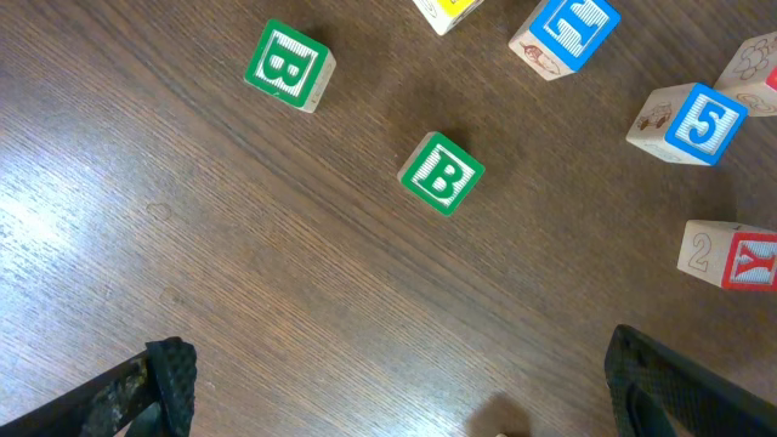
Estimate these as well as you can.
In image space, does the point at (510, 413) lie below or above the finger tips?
below
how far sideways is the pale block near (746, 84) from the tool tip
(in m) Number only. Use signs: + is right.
+0.176
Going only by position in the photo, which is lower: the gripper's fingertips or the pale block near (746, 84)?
the gripper's fingertips
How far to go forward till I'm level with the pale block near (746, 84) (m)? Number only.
0.131
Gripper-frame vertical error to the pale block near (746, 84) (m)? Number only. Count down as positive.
-0.047
